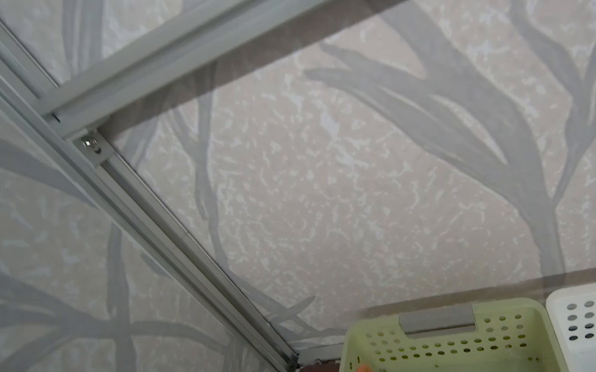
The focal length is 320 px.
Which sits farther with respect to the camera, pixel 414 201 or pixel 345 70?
pixel 414 201

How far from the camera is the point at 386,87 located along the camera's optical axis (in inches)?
10.42

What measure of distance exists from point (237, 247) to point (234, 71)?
19.5 cm

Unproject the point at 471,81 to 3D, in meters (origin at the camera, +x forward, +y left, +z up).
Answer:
(0.244, -0.139, 0.078)

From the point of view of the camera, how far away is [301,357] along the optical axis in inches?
19.12

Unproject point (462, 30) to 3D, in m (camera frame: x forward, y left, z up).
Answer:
(0.229, -0.121, 0.106)

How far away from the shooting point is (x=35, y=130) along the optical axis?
334 millimetres

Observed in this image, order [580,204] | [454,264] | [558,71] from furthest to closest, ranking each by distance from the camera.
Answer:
1. [454,264]
2. [580,204]
3. [558,71]

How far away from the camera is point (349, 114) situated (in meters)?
0.284

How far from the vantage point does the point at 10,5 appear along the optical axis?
31.3 cm

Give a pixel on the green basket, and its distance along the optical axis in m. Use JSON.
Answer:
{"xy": [448, 350], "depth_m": 0.326}

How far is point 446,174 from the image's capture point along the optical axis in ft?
0.945

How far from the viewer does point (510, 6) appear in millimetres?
214

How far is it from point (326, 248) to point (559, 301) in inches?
9.60

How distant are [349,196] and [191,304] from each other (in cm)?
24.0

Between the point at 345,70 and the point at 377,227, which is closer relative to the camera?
the point at 345,70

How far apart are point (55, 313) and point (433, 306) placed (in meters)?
0.387

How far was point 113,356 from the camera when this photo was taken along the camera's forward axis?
1.090 feet
